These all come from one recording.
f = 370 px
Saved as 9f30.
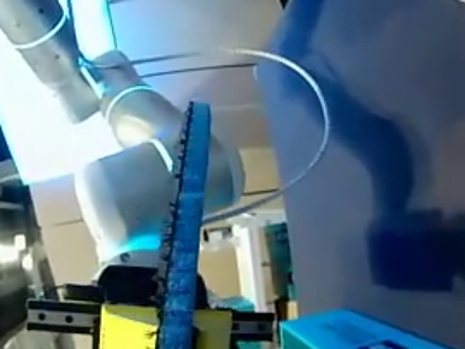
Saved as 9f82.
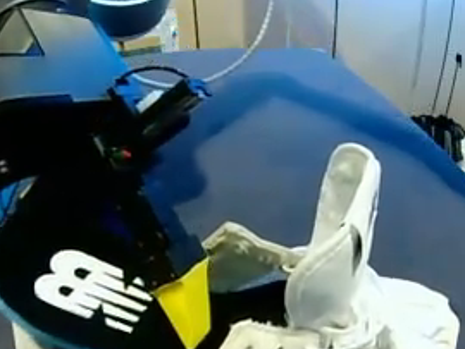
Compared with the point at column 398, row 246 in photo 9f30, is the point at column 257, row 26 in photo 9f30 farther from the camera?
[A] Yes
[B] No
[A] Yes
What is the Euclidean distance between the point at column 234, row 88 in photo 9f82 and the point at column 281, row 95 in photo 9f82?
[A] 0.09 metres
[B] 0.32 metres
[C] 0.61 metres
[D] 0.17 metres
[A] 0.09 metres
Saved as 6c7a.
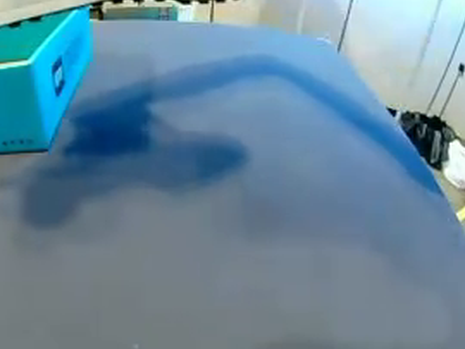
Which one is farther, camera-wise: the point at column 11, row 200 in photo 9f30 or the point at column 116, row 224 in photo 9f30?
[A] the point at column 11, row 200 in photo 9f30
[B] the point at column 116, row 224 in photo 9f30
[A] the point at column 11, row 200 in photo 9f30
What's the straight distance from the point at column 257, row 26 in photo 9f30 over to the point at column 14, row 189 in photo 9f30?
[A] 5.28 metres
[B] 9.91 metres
[A] 5.28 metres
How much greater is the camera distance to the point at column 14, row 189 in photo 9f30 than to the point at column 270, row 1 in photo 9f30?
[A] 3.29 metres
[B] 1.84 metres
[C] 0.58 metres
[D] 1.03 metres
[A] 3.29 metres
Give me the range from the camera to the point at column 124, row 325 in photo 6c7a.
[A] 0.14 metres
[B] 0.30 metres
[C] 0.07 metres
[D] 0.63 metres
[B] 0.30 metres
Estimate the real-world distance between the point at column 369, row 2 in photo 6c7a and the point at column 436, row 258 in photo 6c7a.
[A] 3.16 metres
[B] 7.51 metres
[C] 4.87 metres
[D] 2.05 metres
[D] 2.05 metres
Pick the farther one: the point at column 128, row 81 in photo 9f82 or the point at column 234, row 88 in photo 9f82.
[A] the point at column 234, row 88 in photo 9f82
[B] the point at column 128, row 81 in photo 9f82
[A] the point at column 234, row 88 in photo 9f82
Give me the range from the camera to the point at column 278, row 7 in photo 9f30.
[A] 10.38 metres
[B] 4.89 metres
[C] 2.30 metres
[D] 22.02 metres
[C] 2.30 metres
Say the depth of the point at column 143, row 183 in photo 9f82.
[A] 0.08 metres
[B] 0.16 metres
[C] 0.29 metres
[B] 0.16 metres
